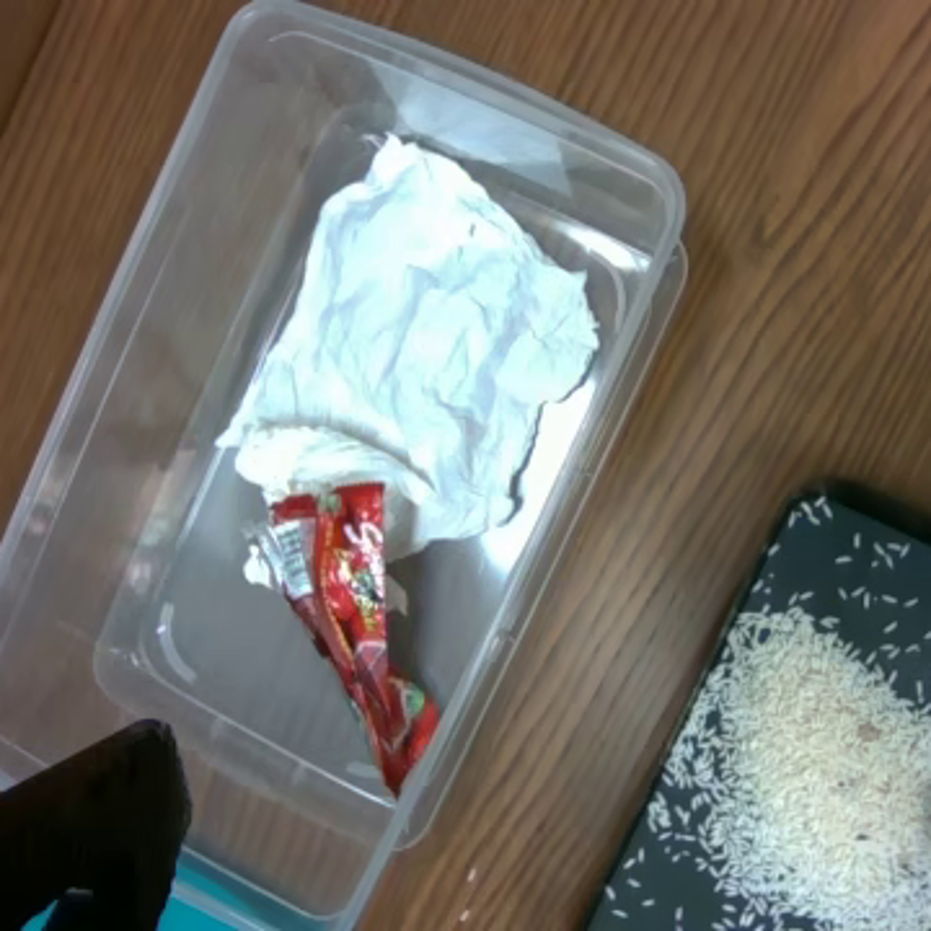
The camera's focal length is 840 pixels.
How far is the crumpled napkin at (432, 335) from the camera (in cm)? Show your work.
Actual size ≈ 14.1 cm
Opposite edges: (362, 478), (498, 202)
Size in the image = √((498 - 362)² + (478 - 202)²) = 308 px
Distance from the camera = focal length · actual size / size in the image = 840 · 14.1 / 308 = 38.5 cm
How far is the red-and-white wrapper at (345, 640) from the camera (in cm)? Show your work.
Actual size ≈ 11.9 cm
Opposite edges: (309, 492), (373, 756)
Size in the image = √((373 - 309)² + (756 - 492)²) = 272 px
Distance from the camera = focal length · actual size / size in the image = 840 · 11.9 / 272 = 36.8 cm
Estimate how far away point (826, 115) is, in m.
0.39
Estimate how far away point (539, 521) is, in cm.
37.8
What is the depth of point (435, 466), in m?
0.38
